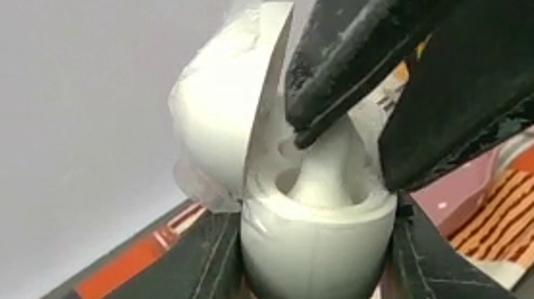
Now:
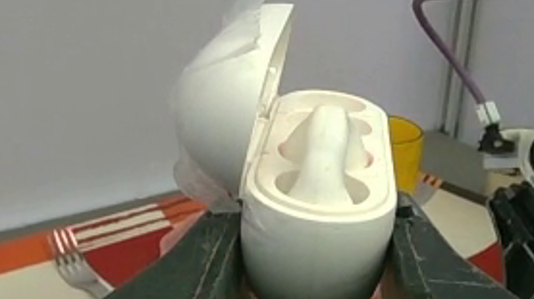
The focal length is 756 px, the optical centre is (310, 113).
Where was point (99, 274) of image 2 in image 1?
hidden
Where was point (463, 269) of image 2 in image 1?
on the gripper
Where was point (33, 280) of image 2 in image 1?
hidden
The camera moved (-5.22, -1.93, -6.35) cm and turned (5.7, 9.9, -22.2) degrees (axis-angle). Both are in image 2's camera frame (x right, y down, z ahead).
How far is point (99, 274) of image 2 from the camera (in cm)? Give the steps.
Same point in image 1: hidden, so can't triangulate
Depth ≈ 63.1 cm
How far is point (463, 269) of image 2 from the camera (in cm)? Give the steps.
Same point in image 1: it moves with the camera, so can't triangulate
Depth ≈ 10.3 cm
